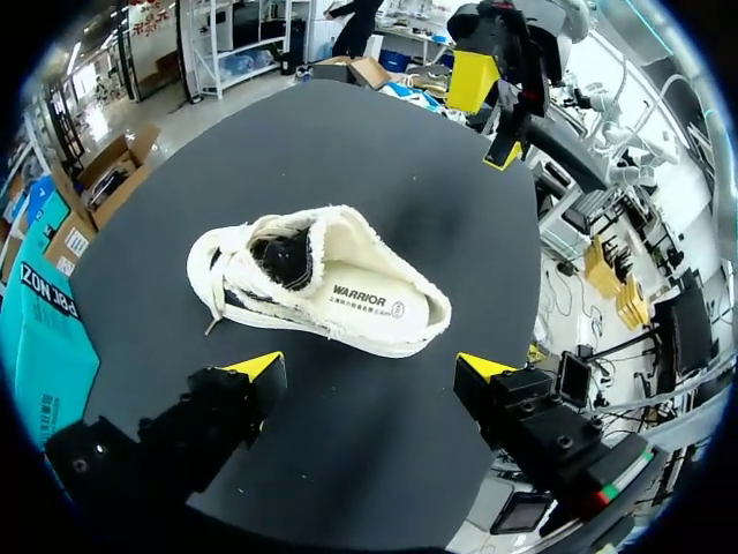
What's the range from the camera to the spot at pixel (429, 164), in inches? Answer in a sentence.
The range from the camera to the spot at pixel (429, 164) is 15.5in.

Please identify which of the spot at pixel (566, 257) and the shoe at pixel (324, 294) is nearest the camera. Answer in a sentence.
Of the two, the spot at pixel (566, 257) and the shoe at pixel (324, 294), the one nearest the camera is the shoe at pixel (324, 294).

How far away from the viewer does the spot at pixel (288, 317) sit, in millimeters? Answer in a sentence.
Relative to the camera, the spot at pixel (288, 317) sits at a depth of 207mm.

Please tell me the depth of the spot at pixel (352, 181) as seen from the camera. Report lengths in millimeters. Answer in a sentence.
The estimated depth of the spot at pixel (352, 181) from the camera is 336mm.

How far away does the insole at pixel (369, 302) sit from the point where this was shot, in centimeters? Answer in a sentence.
The range from the camera to the insole at pixel (369, 302) is 22.5cm.

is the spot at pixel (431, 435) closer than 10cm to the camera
no

